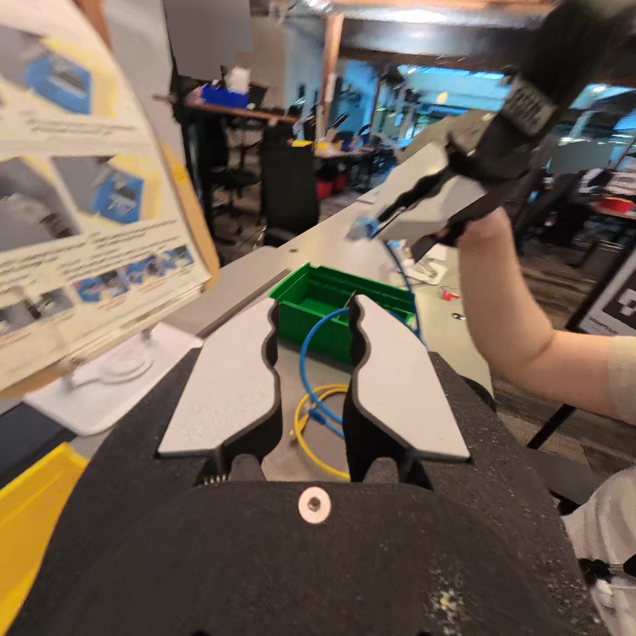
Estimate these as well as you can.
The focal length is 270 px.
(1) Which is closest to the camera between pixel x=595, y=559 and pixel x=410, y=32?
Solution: pixel x=595, y=559
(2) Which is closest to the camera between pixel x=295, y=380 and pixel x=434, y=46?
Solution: pixel x=295, y=380
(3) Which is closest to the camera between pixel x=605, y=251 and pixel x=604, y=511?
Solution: pixel x=604, y=511
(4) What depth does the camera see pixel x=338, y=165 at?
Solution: 488 cm
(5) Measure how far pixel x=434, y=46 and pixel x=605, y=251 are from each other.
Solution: 448 cm
